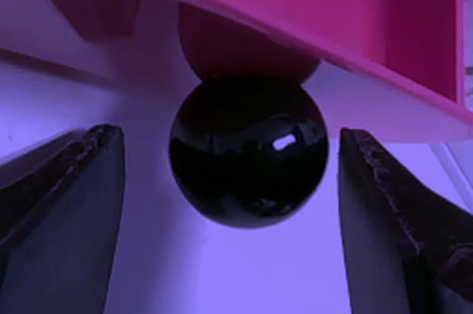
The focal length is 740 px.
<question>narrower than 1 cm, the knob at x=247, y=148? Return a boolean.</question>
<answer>false</answer>
